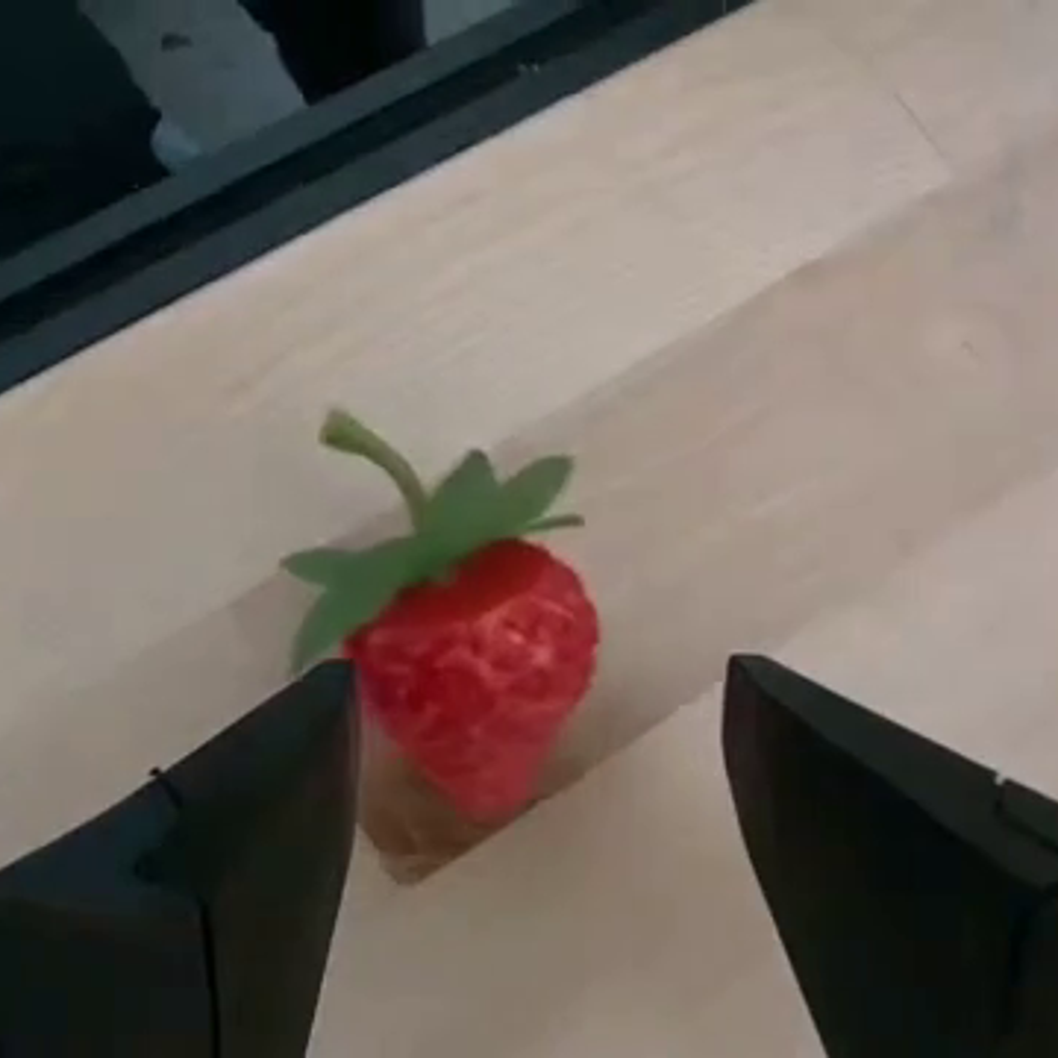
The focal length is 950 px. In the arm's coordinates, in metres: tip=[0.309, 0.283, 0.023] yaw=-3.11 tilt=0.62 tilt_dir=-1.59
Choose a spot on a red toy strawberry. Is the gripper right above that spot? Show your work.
Red toy strawberry: at (454, 606)
Where the gripper would land: (540, 696)
Error right in the picture ≈ -0.011 m
Error up in the picture ≈ 0.010 m
Picture right, in the arm's axes = (cos(yaw), sin(yaw)) = (cos(-3.11), sin(-3.11)) = (-1.000, -0.032)
Picture up, in the arm's axes = (-sin(yaw), cos(yaw)) = (0.032, -1.000)
Move = error right * picture right + error up * picture up = -0.011 * (-1.000, -0.032) + 0.010 * (0.032, -1.000) = (0.011, -0.010) m
Goal = tip + move = (0.309, 0.283) + (0.011, -0.010) = (0.320, 0.273) m
Length of the move = sqrt(0.011^2 + (-0.010)^2) = 0.015 m
Lined up (within 0.02 m)? 0.015 < 0.02, so yes
